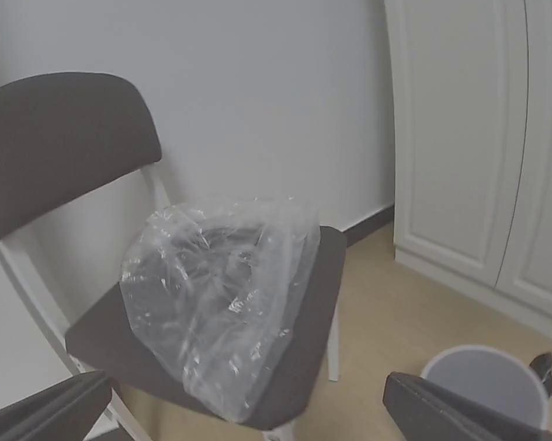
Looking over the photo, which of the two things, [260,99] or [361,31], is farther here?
[361,31]

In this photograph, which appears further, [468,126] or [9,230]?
[468,126]

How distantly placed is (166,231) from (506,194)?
82.4cm

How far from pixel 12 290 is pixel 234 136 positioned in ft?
2.175

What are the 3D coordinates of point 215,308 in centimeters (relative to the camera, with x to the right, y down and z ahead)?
(-6.7, 9.9, 32.3)

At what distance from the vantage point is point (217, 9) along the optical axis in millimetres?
695

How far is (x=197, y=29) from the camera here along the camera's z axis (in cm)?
68.6

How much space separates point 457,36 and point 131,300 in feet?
2.980

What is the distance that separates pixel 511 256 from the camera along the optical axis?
731 millimetres

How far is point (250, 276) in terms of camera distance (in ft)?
1.250

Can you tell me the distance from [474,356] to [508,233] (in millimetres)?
418

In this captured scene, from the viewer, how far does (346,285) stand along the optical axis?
106.7cm

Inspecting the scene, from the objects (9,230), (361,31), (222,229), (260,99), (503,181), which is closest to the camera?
(9,230)

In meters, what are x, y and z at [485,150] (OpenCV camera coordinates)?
(0.555, -0.186, 0.708)

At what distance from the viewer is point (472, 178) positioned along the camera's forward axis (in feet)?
2.517

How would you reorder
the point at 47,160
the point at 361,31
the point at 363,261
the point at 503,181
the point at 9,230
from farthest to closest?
the point at 363,261
the point at 361,31
the point at 503,181
the point at 47,160
the point at 9,230

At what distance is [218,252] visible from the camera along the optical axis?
1.508 feet

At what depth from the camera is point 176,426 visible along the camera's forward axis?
0.640m

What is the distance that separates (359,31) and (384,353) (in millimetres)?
1067

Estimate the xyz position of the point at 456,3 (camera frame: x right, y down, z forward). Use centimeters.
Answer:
(46.3, -53.8, 60.1)

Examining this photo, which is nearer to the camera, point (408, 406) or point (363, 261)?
point (408, 406)

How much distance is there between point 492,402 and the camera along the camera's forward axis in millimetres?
475

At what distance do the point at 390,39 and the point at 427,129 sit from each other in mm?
287
